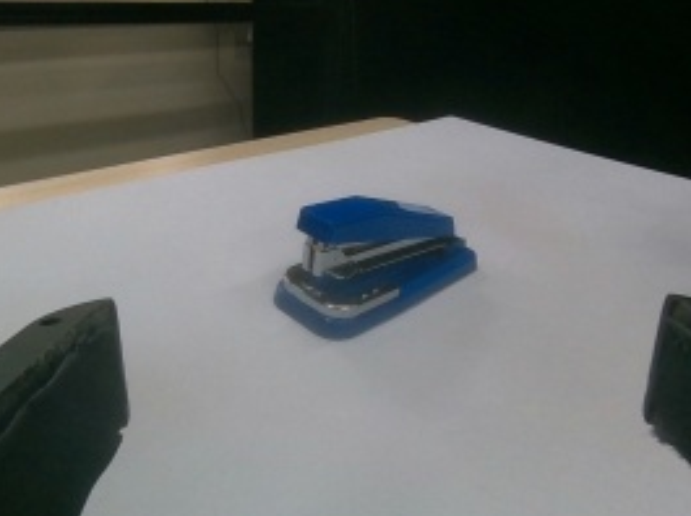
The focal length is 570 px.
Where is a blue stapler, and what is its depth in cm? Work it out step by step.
Pixel: (384, 254)
Edges: (332, 201), (394, 313)
Apparent size = sqrt((394 - 332)^2 + (313 - 201)^2) = 128 px
Physical size: about 7.0 cm
Depth = focal length * physical size / apparent size = 570 * 7.0 / 128 = 31.2 cm
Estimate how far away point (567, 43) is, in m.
0.885
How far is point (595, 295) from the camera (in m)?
0.352
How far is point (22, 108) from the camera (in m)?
1.411
